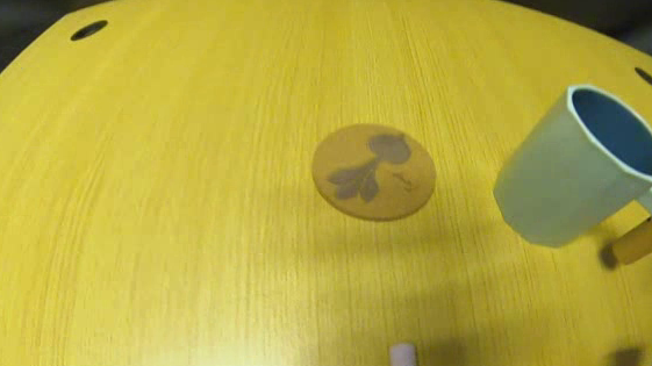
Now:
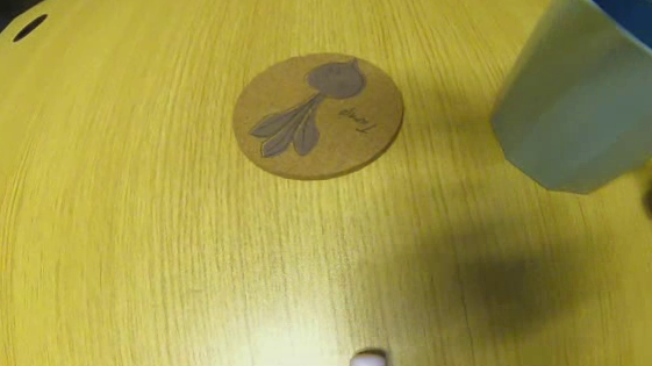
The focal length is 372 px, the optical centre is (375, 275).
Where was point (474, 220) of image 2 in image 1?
[481, 261]
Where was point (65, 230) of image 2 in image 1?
[147, 229]
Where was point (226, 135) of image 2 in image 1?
[305, 176]
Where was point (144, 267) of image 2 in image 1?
[230, 270]
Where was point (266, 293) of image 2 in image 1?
[334, 300]
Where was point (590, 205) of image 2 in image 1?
[560, 256]
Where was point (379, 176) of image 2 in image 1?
[419, 224]
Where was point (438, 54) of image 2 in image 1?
[461, 136]
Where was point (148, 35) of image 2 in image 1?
[227, 73]
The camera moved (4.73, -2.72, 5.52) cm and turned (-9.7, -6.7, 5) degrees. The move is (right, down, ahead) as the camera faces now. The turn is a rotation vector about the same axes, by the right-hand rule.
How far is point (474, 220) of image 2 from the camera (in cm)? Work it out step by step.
In image 1: (481, 261)
Lens distortion: too large to triangulate
Estimated depth ≈ 16.3 cm
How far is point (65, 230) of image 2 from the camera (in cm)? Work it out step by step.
In image 1: (147, 229)
Lens distortion: too large to triangulate
Estimated depth ≈ 14.8 cm
